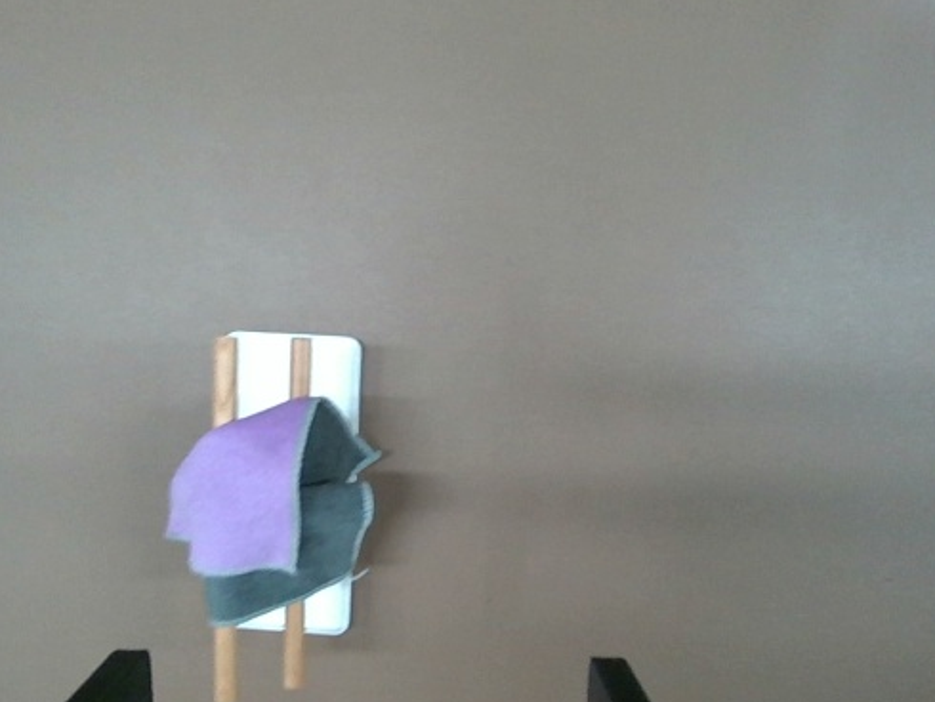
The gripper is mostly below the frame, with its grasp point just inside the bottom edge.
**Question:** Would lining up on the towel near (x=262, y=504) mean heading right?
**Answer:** no

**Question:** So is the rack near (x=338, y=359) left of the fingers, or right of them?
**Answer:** left

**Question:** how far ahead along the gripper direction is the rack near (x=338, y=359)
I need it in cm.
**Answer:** 41.4 cm

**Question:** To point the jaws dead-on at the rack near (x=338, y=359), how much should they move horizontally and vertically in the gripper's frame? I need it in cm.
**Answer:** left by 5.2 cm, up by 7.0 cm

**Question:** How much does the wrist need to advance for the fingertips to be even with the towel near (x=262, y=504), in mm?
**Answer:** 287 mm

